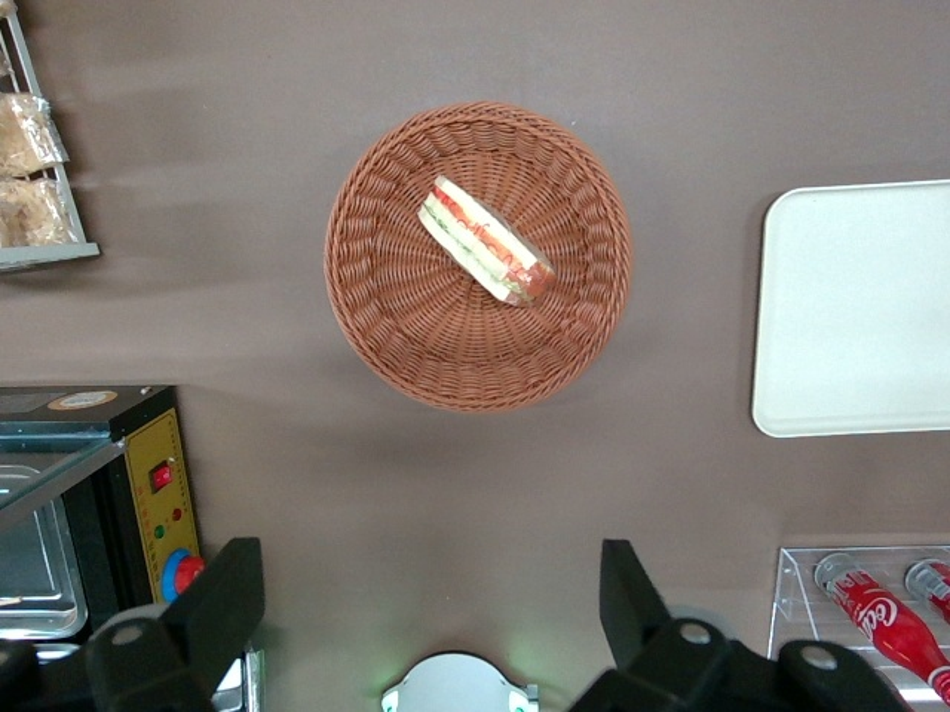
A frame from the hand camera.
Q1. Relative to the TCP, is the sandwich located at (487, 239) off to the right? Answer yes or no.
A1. Yes

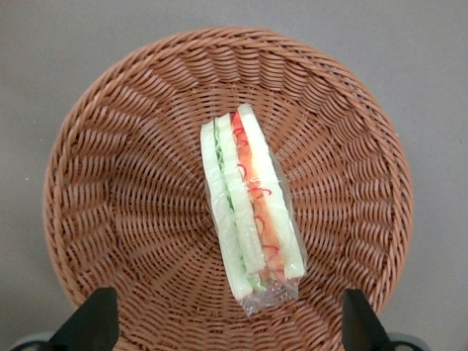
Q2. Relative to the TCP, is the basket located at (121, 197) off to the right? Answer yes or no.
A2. No

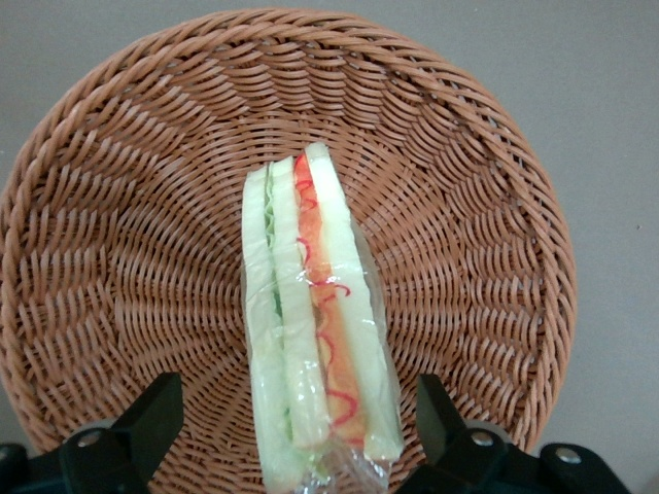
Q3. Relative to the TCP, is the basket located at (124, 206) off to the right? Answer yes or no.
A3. No

